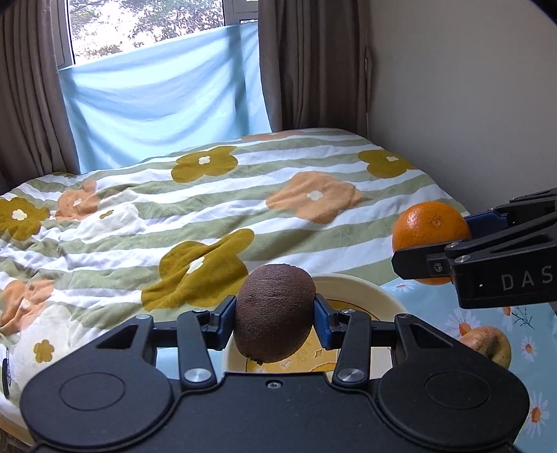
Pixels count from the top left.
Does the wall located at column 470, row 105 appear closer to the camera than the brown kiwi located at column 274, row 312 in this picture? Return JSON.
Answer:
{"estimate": false}
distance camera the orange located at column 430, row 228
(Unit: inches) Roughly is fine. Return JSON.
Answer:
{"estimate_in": 5}
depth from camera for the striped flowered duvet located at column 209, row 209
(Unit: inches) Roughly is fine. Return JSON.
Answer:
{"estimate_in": 29}
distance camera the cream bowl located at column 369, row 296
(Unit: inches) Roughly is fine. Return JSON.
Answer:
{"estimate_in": 11}
